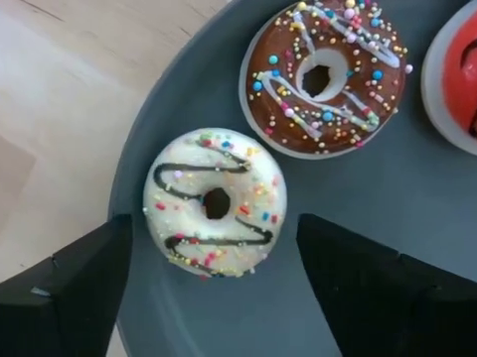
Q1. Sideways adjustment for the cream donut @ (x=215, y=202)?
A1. It comes to 0.3 cm to the left.

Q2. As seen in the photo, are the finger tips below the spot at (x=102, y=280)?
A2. No.

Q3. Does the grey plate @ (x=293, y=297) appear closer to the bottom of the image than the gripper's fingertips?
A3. Yes.

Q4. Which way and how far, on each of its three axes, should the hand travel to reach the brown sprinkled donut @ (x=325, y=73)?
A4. It needs 3.2 cm to the right, 5.0 cm up and 1.2 cm forward.

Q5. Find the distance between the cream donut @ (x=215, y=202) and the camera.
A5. That's 11.0 cm.

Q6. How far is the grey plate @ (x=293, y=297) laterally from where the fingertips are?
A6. About 2.7 cm to the right.

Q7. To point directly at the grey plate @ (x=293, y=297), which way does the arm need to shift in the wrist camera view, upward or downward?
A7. Down in the wrist-cam view.

